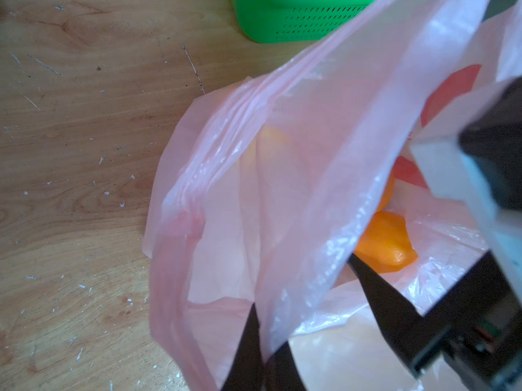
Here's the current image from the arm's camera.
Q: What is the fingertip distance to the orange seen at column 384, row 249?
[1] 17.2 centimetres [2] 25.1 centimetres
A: [1] 17.2 centimetres
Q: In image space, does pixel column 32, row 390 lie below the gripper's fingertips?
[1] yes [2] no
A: [1] yes
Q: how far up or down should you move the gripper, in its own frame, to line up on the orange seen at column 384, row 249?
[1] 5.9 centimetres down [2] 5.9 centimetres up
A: [1] 5.9 centimetres down
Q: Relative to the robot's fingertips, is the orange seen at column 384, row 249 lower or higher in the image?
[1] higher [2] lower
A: [1] higher
